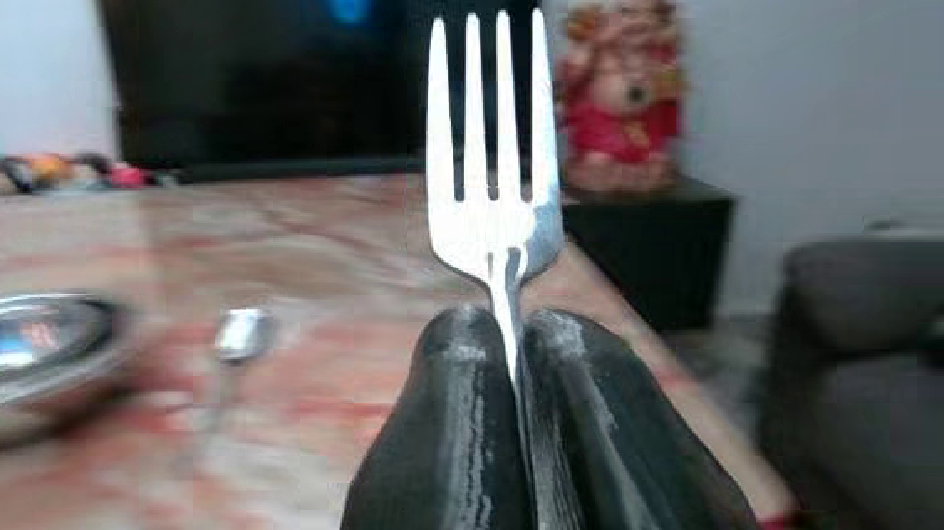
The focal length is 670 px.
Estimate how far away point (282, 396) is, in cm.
41.3
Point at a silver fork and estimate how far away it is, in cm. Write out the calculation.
Position in the image: (502, 240)
Edges: (429, 211), (559, 202)
Span in pixels = √((559 - 429)² + (211 - 202)²) = 130 px
True span ≈ 2.3 cm
Distance from the camera = focal length · true span / span in pixels = 670 · 2.3 / 130 = 11.9 cm
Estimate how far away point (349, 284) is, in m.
0.598
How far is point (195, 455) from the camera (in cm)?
36.0
